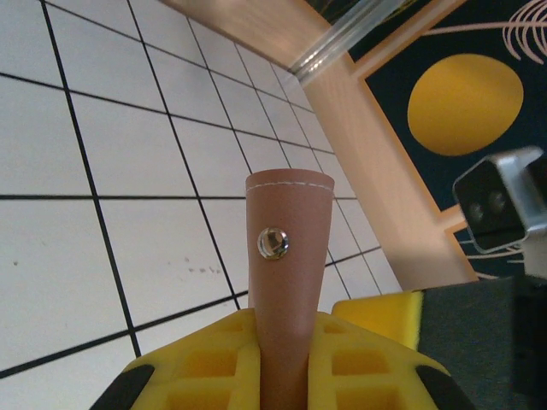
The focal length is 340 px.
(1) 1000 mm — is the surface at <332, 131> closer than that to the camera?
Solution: yes
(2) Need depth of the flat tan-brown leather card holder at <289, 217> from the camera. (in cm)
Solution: around 6.8 cm
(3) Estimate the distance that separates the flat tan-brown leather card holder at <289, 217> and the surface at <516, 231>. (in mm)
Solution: around 137 mm
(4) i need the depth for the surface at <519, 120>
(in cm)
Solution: around 54.7 cm
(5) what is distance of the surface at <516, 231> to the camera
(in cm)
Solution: around 15.2 cm
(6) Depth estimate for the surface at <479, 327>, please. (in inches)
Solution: around 4.5 in
